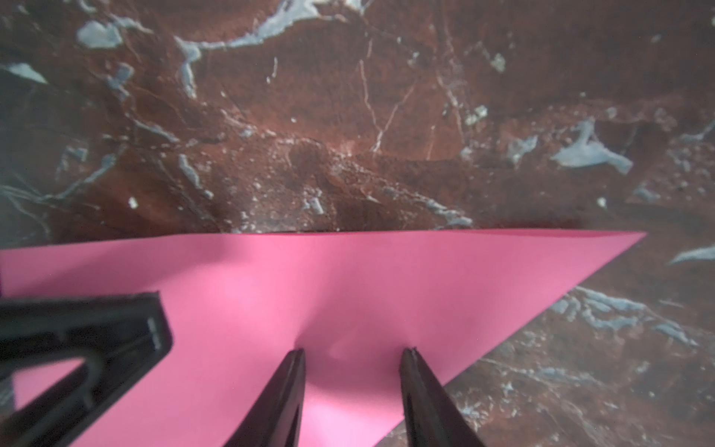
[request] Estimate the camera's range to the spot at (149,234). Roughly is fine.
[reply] Approximately 9cm
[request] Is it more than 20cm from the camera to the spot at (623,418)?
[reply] Nope
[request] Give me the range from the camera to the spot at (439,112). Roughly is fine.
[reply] Approximately 8cm
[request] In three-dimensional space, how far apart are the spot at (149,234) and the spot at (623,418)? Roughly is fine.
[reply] Approximately 20cm
